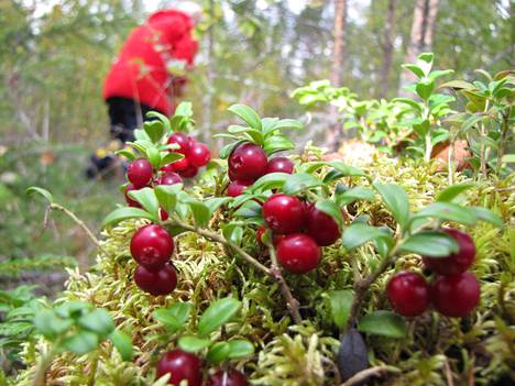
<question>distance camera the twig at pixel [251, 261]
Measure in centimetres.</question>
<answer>~14.0 cm</answer>
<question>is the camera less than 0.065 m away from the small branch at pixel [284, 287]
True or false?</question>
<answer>False</answer>
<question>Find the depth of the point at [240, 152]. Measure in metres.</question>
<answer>~0.150 m</answer>
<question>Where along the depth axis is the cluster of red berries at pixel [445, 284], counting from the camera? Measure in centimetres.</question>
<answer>~11.9 cm</answer>
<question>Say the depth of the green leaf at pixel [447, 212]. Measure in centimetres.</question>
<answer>~11.5 cm</answer>
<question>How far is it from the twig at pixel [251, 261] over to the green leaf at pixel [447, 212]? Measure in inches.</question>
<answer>~1.8 in</answer>
